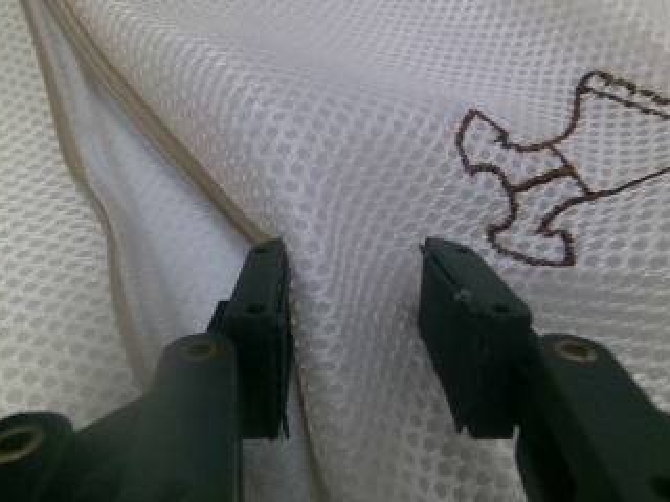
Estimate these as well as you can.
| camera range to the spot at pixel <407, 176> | 10 cm. |
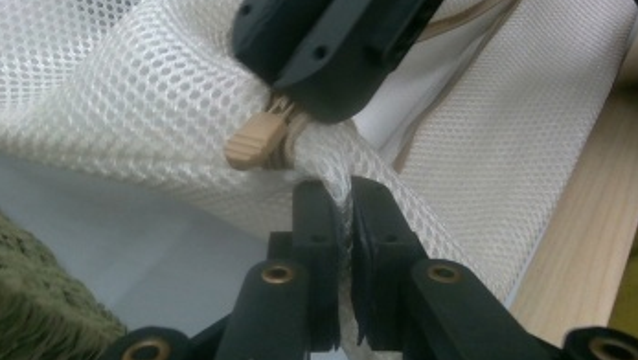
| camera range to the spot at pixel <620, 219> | 22 cm. |
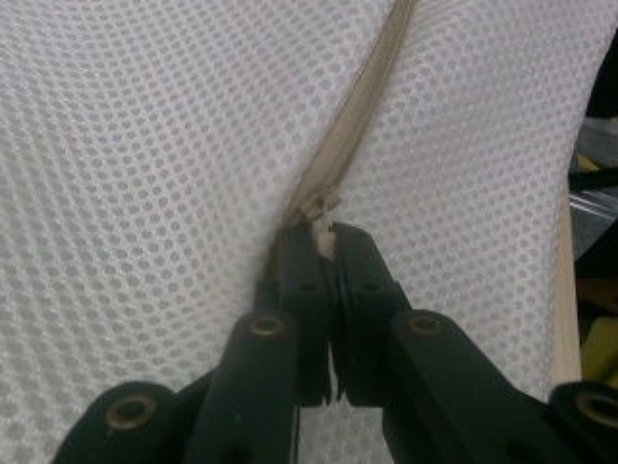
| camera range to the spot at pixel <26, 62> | 14 cm. |
